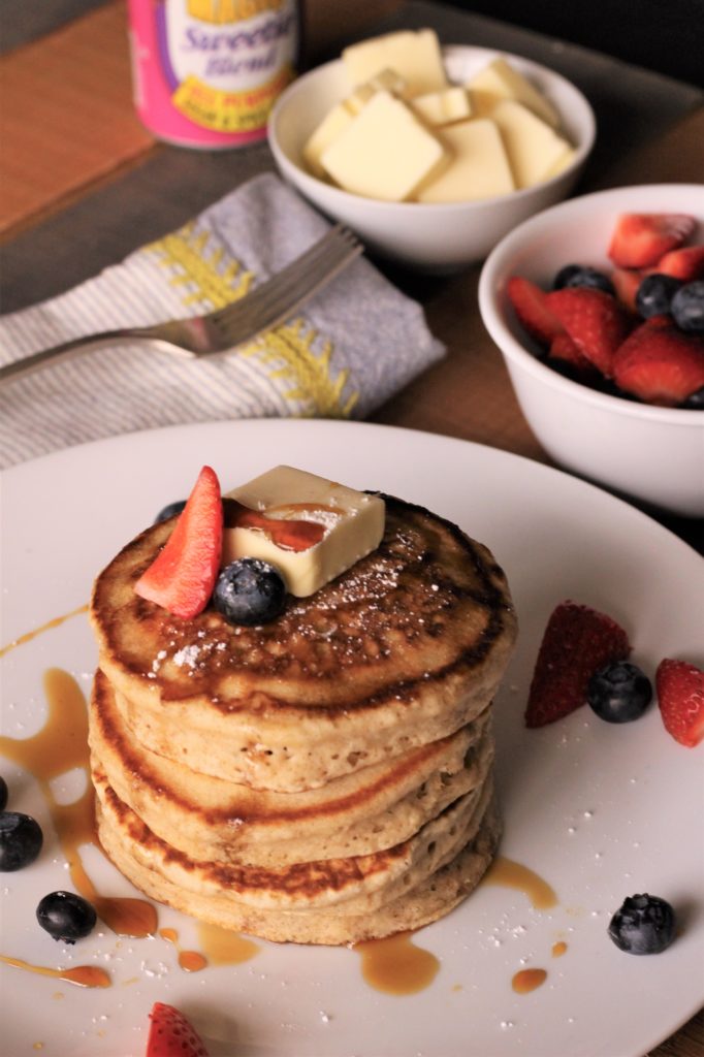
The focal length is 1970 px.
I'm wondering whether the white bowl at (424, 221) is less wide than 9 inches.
yes
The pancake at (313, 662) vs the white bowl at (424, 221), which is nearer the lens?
pancake
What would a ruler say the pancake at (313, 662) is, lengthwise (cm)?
9.5
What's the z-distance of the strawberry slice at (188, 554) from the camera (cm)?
47.0
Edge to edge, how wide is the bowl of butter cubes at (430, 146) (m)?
0.115
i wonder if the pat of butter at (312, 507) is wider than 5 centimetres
no
